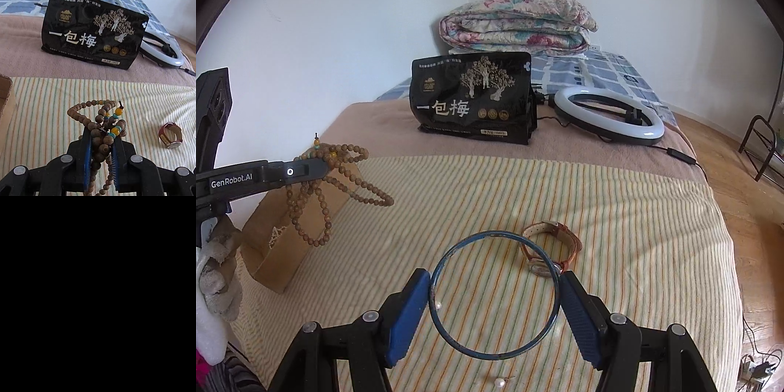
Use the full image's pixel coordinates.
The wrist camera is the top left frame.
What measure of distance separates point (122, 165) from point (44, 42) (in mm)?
338

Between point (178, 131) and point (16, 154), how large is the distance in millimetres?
325

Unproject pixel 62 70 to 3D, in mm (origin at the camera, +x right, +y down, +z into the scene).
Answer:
(-80, -60, 328)

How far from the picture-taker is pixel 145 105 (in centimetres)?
33.7

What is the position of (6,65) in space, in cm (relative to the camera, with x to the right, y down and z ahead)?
(-20.2, -6.8, 28.7)

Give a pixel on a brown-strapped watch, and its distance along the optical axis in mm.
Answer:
(170, 139), 303 mm

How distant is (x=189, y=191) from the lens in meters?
0.05

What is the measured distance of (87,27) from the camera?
12.62 inches

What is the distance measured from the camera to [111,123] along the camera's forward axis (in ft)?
0.39

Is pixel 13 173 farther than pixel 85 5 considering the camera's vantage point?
No

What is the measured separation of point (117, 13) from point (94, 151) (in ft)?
0.99

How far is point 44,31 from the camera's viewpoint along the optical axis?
30.6 centimetres

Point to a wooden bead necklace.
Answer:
(103, 125)

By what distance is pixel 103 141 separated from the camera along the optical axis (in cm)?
10.2

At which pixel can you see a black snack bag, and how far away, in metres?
(92, 38), 0.335 metres

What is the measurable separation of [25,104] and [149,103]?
0.884 ft

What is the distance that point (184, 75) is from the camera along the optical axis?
0.49 metres

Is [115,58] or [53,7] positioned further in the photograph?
[115,58]

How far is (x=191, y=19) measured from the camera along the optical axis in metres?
1.49

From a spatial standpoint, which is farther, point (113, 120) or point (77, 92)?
point (77, 92)
